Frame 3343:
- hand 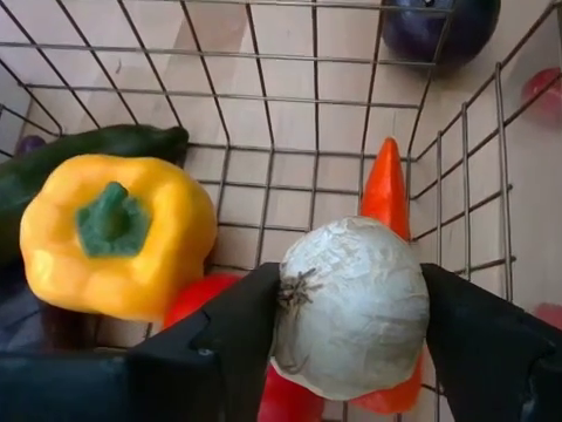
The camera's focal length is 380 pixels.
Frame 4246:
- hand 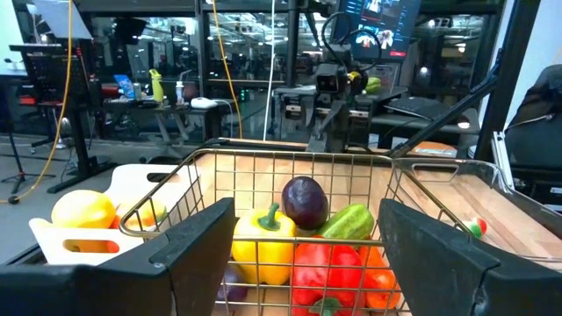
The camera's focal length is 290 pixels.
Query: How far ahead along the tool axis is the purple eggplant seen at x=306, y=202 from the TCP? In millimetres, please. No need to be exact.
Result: around 205 mm
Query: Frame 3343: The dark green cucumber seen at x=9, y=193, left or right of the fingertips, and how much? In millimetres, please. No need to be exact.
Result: 150 mm to the left
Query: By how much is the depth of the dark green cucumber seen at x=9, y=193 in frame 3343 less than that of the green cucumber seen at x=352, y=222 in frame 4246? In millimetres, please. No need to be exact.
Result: 189 mm
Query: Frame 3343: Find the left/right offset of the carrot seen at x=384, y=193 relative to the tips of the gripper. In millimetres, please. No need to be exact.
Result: 24 mm to the right
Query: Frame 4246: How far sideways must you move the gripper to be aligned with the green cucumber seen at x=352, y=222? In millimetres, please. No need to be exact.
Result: 76 mm to the right
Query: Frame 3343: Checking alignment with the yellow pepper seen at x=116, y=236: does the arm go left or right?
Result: left
